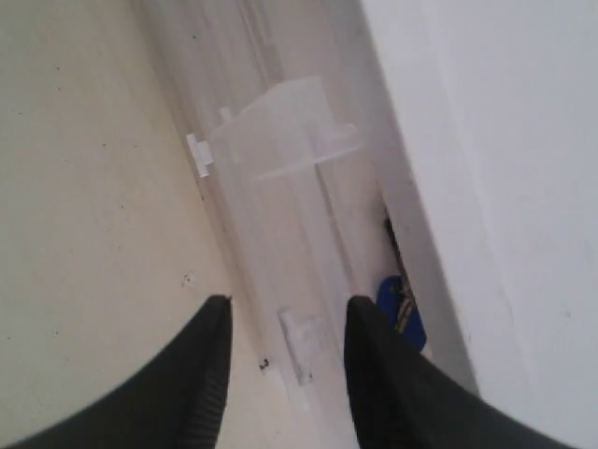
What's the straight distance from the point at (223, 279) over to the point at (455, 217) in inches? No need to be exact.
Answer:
Best guess: 9 inches.
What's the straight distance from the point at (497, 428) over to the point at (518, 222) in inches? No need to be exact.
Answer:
Best guess: 4 inches.
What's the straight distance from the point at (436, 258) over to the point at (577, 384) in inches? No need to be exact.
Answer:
Best guess: 3 inches.
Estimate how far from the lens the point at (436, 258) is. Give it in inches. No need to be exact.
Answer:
The camera is 5 inches from the point at (436, 258).
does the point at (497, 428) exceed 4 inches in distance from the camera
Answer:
Nope.
